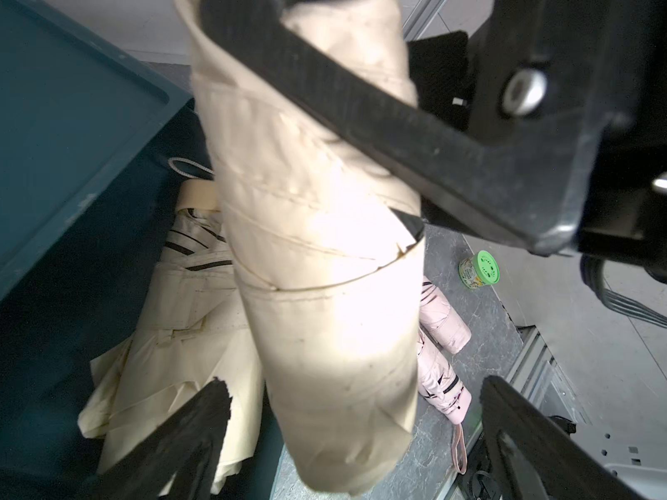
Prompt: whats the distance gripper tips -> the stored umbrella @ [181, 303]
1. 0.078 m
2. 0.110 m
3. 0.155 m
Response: 2

